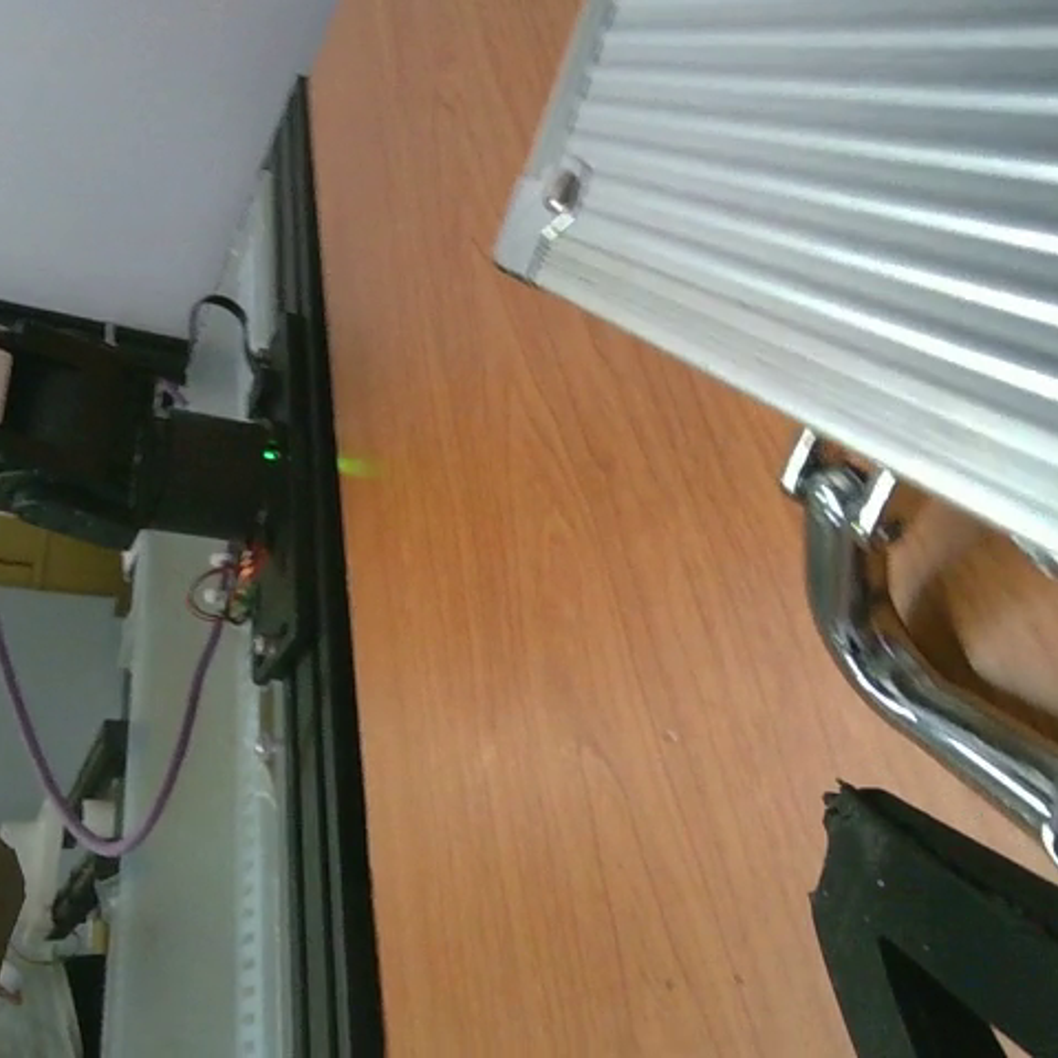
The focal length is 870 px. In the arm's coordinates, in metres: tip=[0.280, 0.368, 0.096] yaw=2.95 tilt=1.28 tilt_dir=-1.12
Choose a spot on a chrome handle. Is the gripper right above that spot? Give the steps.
Chrome handle: pixel (1050, 792)
Where the gripper would land: (916, 860)
Error right in the image ≈ 0.025 m
Error up in the image ≈ 0.007 m
Image right, in the arm's axes = (cos(yaw), sin(yaw)) = (cos(2.95), sin(2.95)) = (-0.982, 0.190)
Image up, in the arm's axes = (-sin(yaw), cos(yaw)) = (-0.190, -0.982)
Move = error right × image right + error up × image up = 0.025 × (-0.982, 0.190) + 0.007 × (-0.190, -0.982) = (-0.026, -0.002) m
Goal = tip + move = (0.280, 0.368) + (-0.026, -0.002) = (0.254, 0.366) m
Length of the move = √((-0.026)² + (-0.002)²) = 0.026 m
Lined up (within 0.02 m)? 0.026 ≥ 0.02, so no
